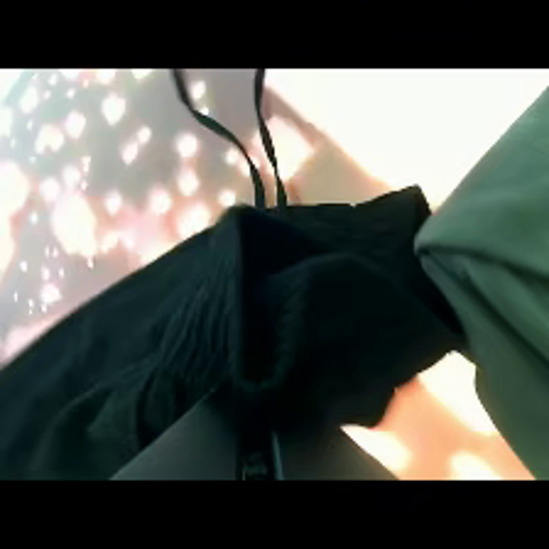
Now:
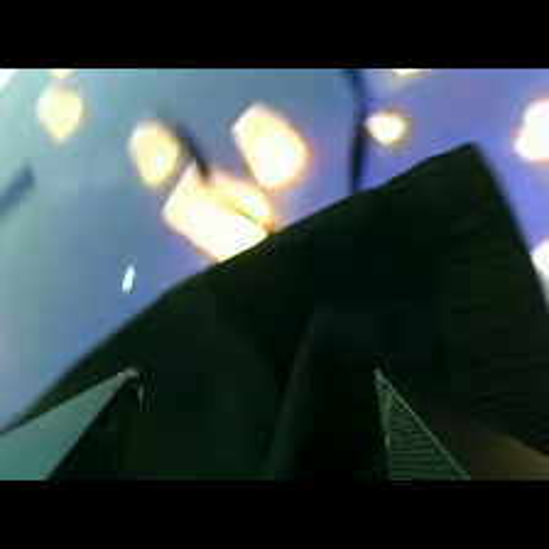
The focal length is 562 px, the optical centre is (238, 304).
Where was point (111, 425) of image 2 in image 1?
on the gripper
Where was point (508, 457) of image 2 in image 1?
on the gripper
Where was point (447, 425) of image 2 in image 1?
on the gripper
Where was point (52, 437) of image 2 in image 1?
on the gripper
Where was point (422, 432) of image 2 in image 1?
on the gripper
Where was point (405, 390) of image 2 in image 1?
on the gripper
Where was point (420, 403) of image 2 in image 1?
on the gripper
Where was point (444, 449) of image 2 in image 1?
on the gripper
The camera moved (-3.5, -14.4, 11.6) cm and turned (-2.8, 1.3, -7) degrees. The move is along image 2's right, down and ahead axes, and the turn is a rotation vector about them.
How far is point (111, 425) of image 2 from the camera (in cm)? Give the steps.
Match in image 1: it moves with the camera, so can't triangulate
Depth by eye ≈ 16.9 cm
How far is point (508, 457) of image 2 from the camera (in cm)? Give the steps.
Match in image 1: it moves with the camera, so can't triangulate
Depth by eye ≈ 13.3 cm
